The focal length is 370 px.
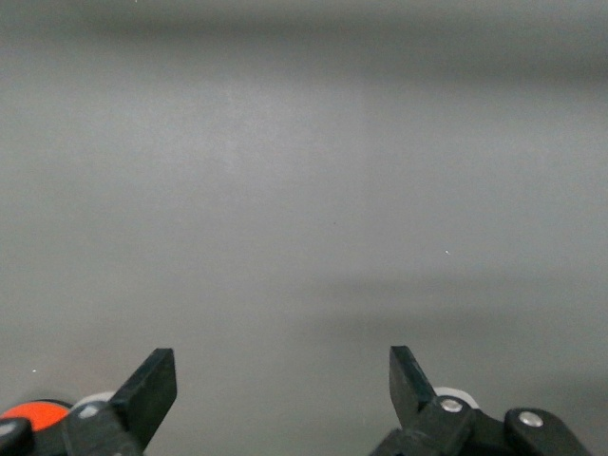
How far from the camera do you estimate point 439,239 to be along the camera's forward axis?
1.978 feet

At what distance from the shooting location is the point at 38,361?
62.6 cm

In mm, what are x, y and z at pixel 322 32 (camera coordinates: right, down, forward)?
(24, -309, 567)

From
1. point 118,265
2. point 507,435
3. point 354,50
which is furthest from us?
point 118,265

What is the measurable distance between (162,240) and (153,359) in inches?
19.43

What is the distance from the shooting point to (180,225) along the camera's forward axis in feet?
1.972

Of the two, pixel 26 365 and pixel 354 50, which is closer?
pixel 354 50

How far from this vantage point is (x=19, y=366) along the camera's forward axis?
2.057 ft

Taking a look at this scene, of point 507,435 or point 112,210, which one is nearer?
point 507,435

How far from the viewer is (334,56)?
0.571m

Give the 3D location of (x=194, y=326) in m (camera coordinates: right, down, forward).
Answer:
(-0.190, 0.159, 0.620)

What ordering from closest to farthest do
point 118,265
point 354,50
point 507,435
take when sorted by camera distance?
point 507,435 < point 354,50 < point 118,265

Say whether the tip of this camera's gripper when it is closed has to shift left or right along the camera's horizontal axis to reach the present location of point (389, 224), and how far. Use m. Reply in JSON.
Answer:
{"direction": "right", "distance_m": 0.145}

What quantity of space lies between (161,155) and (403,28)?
428 millimetres

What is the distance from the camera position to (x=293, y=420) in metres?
0.638

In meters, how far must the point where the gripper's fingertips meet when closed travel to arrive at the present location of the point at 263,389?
0.516

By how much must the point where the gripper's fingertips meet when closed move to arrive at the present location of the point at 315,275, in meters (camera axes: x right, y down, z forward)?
(0.025, 0.010, 0.445)

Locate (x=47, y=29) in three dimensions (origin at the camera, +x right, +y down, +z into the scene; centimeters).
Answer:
(-40.2, -31.3, 56.6)

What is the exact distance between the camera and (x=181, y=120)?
22.92 inches

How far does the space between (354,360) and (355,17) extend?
553 millimetres

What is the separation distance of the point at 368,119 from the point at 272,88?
0.158 meters

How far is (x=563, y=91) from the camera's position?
0.577 m

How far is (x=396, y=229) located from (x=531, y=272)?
239mm

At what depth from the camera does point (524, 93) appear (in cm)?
57.7

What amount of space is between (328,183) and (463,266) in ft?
0.859

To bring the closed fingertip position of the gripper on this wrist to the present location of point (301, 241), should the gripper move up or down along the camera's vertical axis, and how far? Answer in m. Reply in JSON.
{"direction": "up", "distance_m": 0.046}
